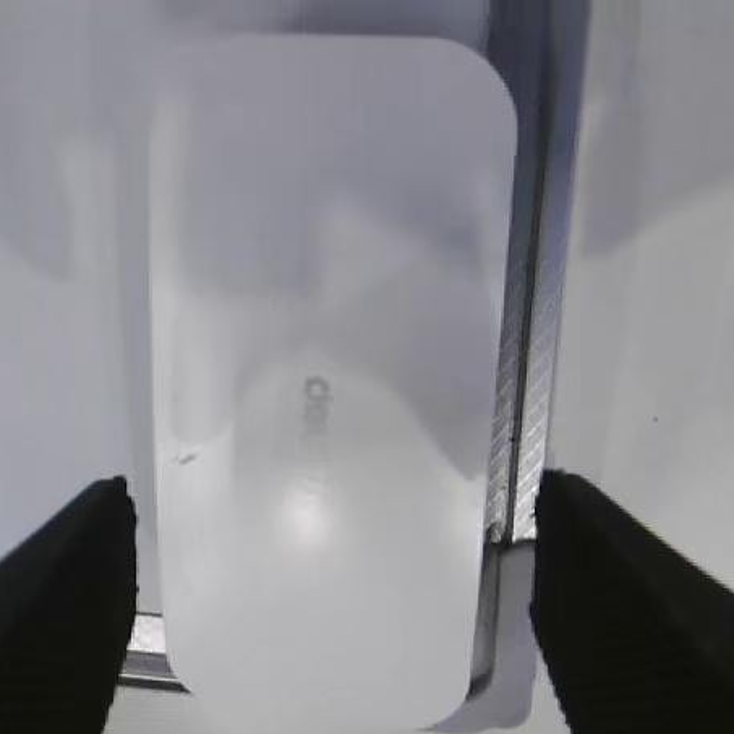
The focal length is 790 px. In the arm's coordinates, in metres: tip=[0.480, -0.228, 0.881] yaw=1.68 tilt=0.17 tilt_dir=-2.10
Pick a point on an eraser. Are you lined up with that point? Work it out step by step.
Eraser: pixel (328, 373)
Spot straight below the gripper: (350, 438)
Gap right in the image ≈ -0.004 m
Gap up in the image ≈ 0.012 m
Image right, in the arm's axes = (cos(yaw), sin(yaw)) = (cos(1.68), sin(1.68)) = (-0.109, 0.994)
Image up, in the arm's axes = (-sin(yaw), cos(yaw)) = (-0.994, -0.109)
Move = gap right × image right + gap up × image up = -0.004 × (-0.109, 0.994) + 0.012 × (-0.994, -0.109) = (-0.011, -0.005) m
New position = tip + move = (0.480, -0.228) + (-0.011, -0.005) = (0.469, -0.233) m
Length of the move = √((-0.011)² + (-0.005)²) = 0.012 m
Lined up (within 0.02 m)? 0.012 < 0.02, so yes
